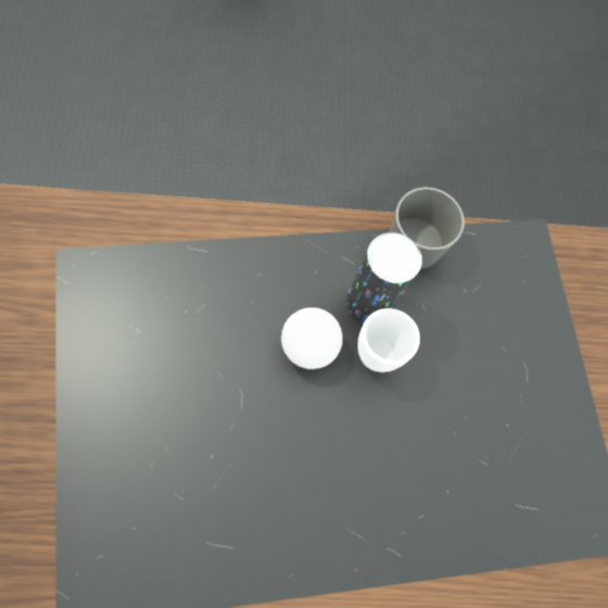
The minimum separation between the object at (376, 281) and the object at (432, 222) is 0.035 metres.
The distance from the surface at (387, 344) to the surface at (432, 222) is 0.166 metres.
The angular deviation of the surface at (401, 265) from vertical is 90°.
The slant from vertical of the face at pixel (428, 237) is 90°.
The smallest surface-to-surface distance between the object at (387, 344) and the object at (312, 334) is 0.018 metres.
